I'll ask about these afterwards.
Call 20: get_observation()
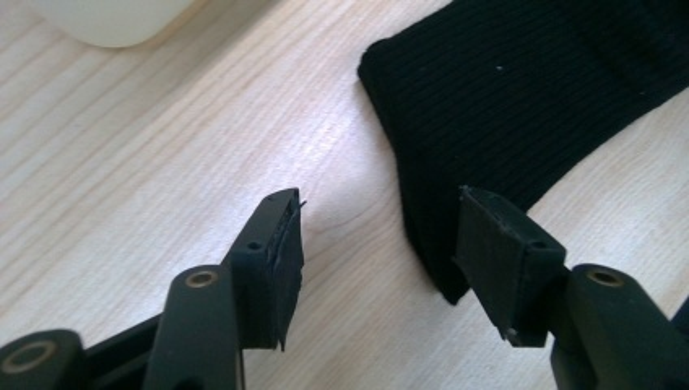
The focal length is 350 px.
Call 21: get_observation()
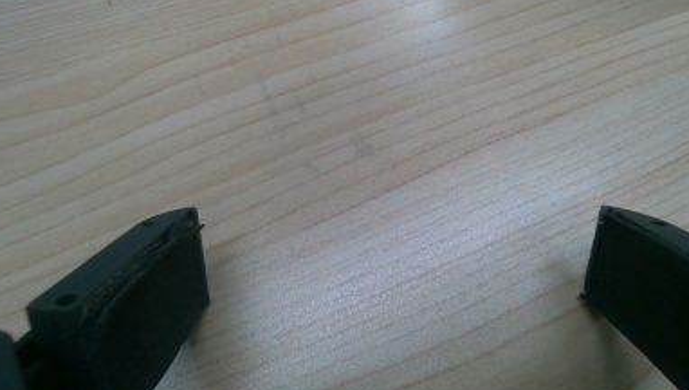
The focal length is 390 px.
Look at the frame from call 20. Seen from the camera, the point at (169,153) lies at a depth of 13 cm.
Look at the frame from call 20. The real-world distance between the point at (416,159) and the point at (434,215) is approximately 2 cm.
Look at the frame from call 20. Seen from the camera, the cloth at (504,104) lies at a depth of 14 cm.
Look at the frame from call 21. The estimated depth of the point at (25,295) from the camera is 10 cm.
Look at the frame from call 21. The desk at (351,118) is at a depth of 12 cm.
